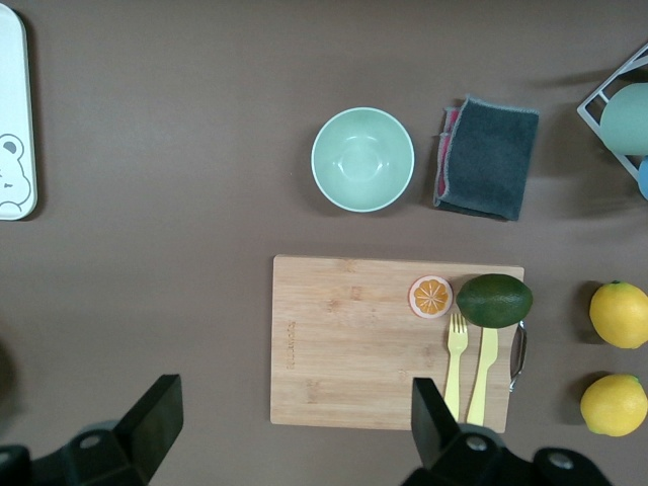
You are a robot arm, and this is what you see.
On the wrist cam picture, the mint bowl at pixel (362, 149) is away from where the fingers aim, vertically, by 140 millimeters up.
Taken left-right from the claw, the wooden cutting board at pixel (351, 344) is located 48 millimeters right.
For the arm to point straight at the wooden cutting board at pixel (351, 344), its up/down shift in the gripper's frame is 117 millimeters down.
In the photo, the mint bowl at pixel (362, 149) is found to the right of the gripper.
